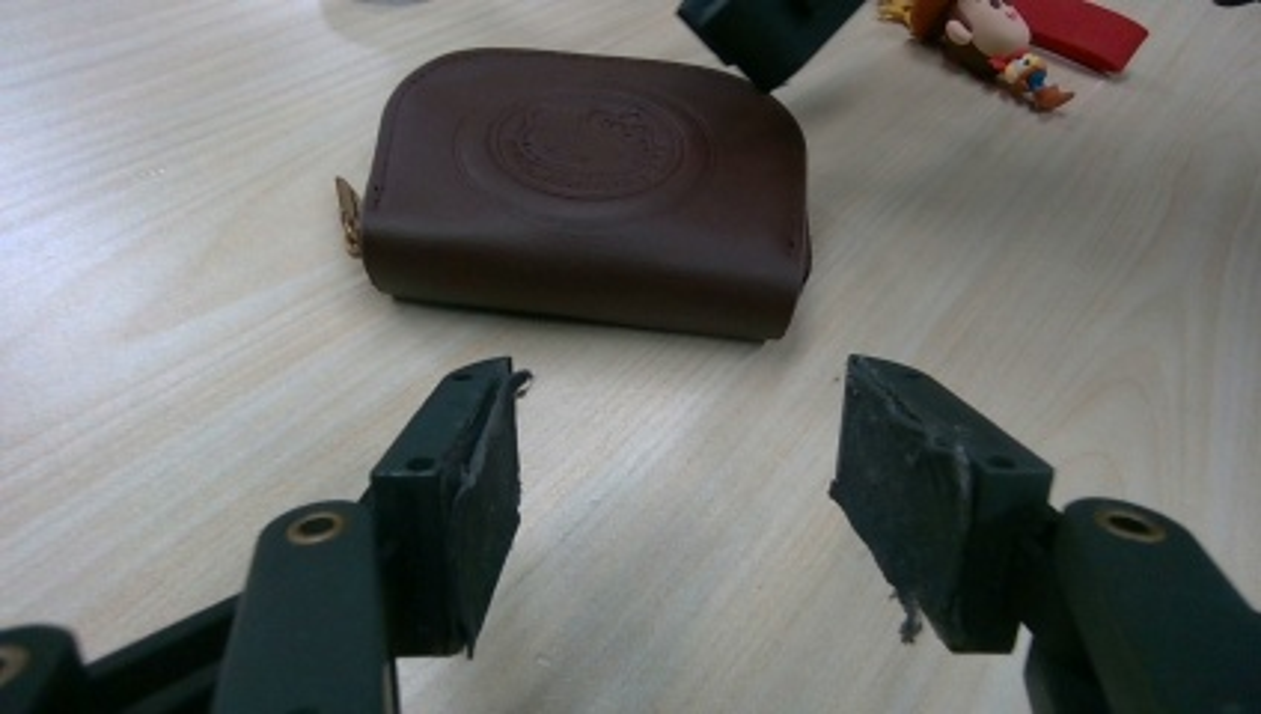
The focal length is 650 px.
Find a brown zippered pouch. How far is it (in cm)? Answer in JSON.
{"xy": [584, 194], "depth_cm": 14.9}
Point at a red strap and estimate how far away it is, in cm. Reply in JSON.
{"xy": [1087, 34], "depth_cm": 27.5}
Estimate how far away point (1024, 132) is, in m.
0.242
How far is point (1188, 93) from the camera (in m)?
0.278
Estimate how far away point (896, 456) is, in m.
0.078
